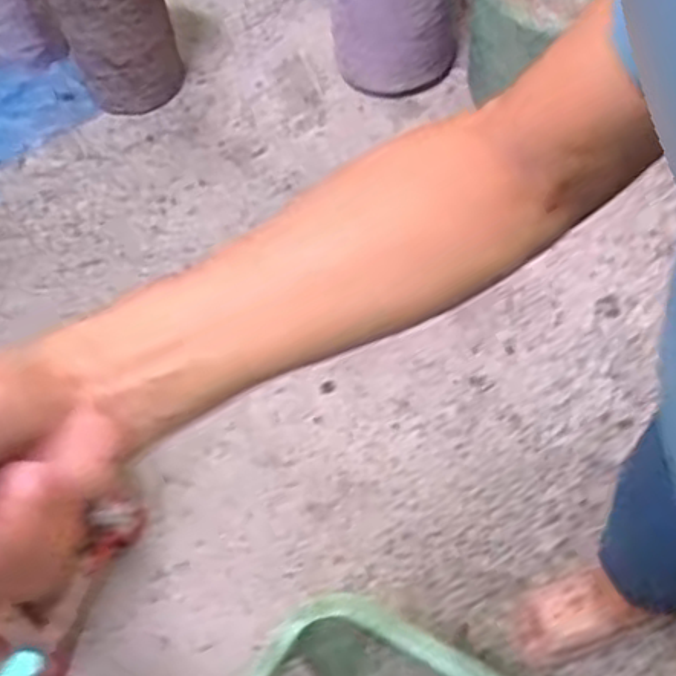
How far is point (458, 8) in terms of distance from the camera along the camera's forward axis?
171.7cm

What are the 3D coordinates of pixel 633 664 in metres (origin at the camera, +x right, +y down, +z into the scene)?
(0.361, 0.399, 1.155)

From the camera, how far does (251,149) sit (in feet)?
5.284

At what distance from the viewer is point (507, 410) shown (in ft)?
4.435

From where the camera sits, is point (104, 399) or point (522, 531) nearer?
point (104, 399)

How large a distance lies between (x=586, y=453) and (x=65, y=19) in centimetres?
100.3

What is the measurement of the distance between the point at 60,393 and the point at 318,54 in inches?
57.26

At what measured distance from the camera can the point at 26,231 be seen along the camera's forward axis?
1.552 meters

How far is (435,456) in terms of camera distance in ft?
4.342

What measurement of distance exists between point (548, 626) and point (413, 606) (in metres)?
0.170

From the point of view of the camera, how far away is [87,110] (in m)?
1.659

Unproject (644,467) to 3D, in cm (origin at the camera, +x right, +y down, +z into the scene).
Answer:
(22.8, 9.6, 70.6)

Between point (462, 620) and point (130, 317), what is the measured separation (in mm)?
948

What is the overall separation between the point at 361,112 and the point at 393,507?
0.695 meters

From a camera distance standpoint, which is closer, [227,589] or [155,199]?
[227,589]

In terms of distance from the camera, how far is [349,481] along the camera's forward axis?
4.276 ft

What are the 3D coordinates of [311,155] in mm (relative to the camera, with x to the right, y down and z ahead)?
(-45, -308, 1612)

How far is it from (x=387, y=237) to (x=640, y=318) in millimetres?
1113

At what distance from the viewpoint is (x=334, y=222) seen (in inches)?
15.13

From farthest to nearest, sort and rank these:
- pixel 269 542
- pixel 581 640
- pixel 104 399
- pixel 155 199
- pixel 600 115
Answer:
pixel 155 199 > pixel 269 542 > pixel 581 640 > pixel 600 115 > pixel 104 399

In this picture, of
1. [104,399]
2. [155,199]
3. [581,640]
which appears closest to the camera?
[104,399]

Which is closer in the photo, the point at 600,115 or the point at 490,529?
the point at 600,115

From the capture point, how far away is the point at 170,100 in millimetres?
1663
